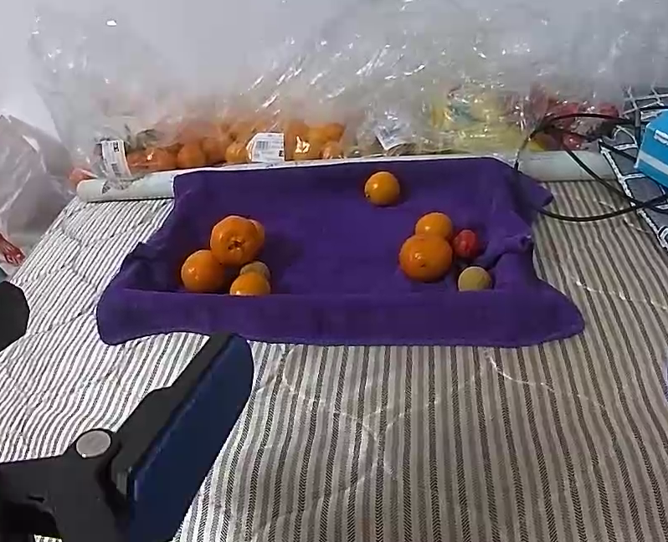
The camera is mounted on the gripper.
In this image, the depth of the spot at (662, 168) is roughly 397 mm.
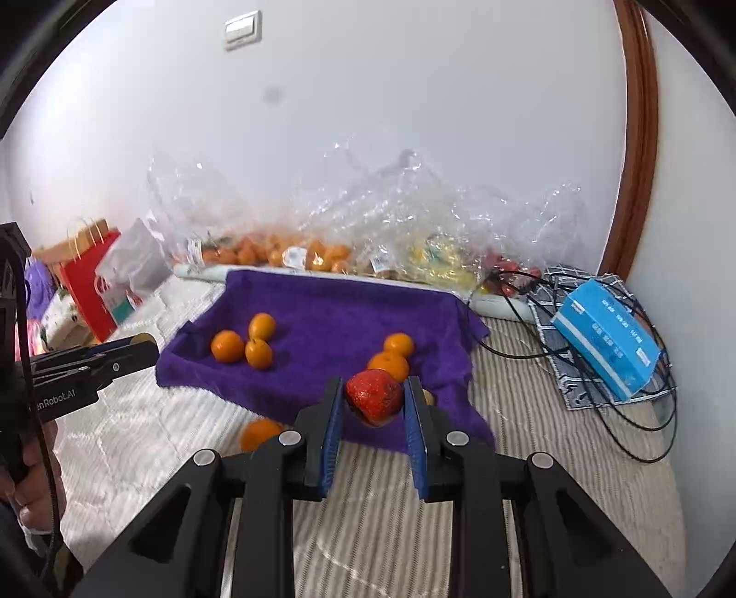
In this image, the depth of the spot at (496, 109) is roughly 362 mm.
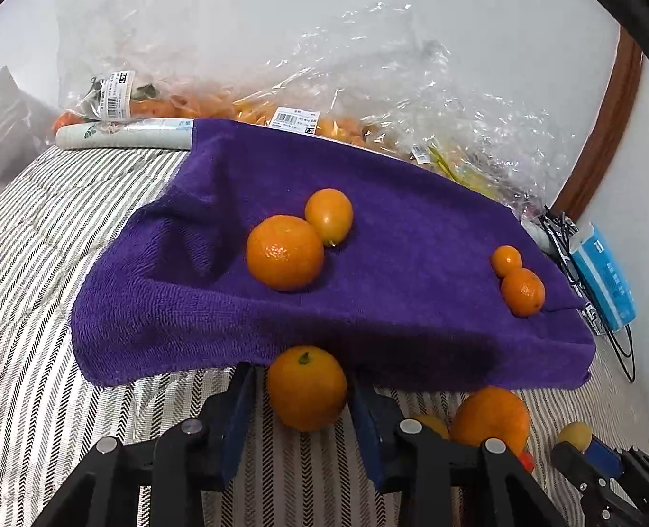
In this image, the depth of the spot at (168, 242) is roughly 116 mm.
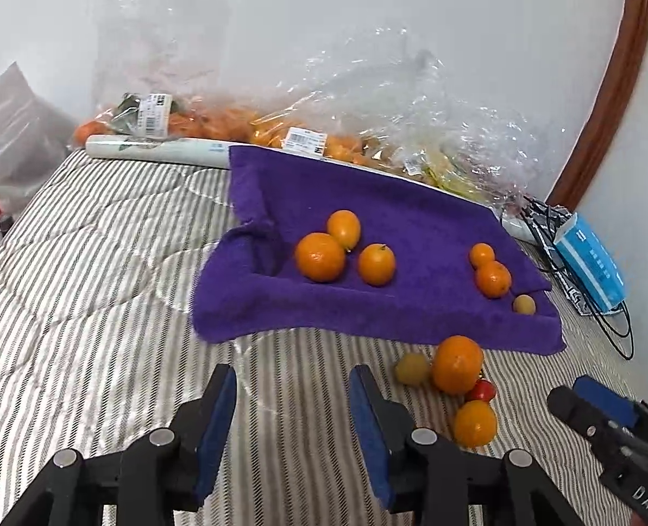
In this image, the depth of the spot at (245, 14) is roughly 374 mm.
